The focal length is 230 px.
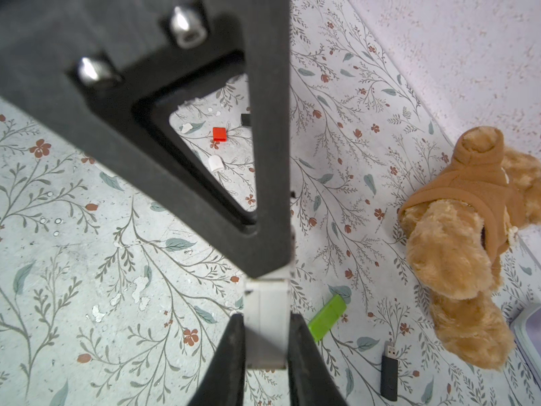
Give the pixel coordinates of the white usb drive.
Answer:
[265, 298]

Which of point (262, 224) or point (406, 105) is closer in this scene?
point (262, 224)

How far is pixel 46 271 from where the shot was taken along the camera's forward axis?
21.3cm

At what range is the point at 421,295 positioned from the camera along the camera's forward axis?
0.32 meters

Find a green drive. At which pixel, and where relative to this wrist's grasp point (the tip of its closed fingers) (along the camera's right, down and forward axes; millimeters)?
(327, 318), offset (68, 76, 171)

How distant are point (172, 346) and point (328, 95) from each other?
38.8 centimetres

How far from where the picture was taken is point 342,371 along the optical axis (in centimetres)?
26.4

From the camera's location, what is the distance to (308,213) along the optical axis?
1.008 feet

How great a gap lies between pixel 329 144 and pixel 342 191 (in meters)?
0.07

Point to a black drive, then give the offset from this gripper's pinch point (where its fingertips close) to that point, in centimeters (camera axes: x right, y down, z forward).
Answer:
(388, 369), offset (14.0, 13.3, 17.5)

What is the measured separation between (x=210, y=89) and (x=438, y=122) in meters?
0.53

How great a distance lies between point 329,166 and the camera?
1.111 ft

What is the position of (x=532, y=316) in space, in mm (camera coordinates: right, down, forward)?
(372, 150, 331)

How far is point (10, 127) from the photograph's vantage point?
0.24m

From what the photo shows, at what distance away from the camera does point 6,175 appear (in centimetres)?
22.4

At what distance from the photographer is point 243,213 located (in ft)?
0.23

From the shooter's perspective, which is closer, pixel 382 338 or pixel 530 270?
pixel 382 338

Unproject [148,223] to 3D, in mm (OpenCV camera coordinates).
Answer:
(-135, 21, 249)

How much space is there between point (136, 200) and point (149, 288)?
90mm

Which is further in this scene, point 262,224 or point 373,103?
point 373,103
